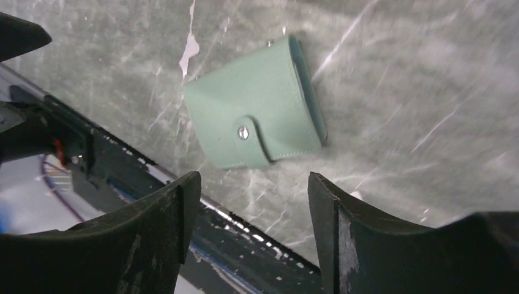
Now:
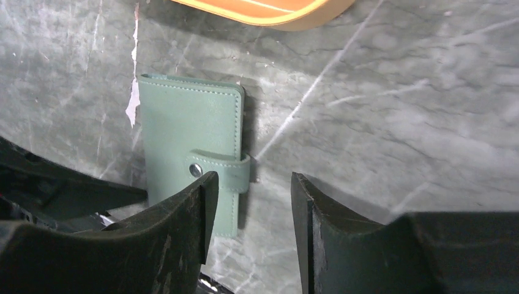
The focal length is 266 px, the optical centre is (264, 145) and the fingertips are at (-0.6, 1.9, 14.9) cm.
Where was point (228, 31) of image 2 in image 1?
out of view
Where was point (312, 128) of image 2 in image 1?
[348, 67]
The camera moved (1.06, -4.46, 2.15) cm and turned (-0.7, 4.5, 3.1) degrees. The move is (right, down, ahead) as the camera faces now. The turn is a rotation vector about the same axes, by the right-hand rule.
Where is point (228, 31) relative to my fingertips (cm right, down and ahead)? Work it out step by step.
In image 1: out of view, so can't triangulate
Depth ≈ 15.2 cm
Right of the camera = (x − centre x) × depth / focal length = (228 − 264) × 15.2 / 266 = -2.1 cm
Down from the camera = (y − centre y) × depth / focal length = (31 − 145) × 15.2 / 266 = -6.5 cm
From the fingertips = (right, down, depth) − fingertips = (-2.1, -6.5, 15.2) − (-0.6, 1.9, 14.9) = (-1.5, -8.4, 0.3) cm
Would closing now pinch that exact spot? no
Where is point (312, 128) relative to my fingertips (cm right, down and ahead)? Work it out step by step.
In image 1: (348, 67)
Lens distortion: small
Without the rotation = (348, 67) rotated by (0.7, -4.5, -3.1) degrees = (321, 61)
Disparity in y = 61 − 128 = -67 px
Pixels from centre = 61 − 145 = -84 px
Depth = (focal length × move down − pixels from centre × move ahead) / disparity = (266 × (-4.46) − (-84) × 2.15) / (-67) = (-1186.36 − (-180.6)) / (-67) = -1005.76 / (-67) = 15.0 cm
Right of the camera = (x − centre x) × depth / focal length = (312 − 264) × 15.0 / 266 = 2.7 cm
Down from the camera = (y − centre y) × depth / focal length = (128 − 145) × 15.0 / 266 = -1.0 cm
From the fingertips = (right, down, depth) − fingertips = (2.7, -1.0, 15.0) − (-0.6, 1.9, 14.9) = (3.3, -2.9, 0.1) cm
Would closing now pinch that exact spot? no
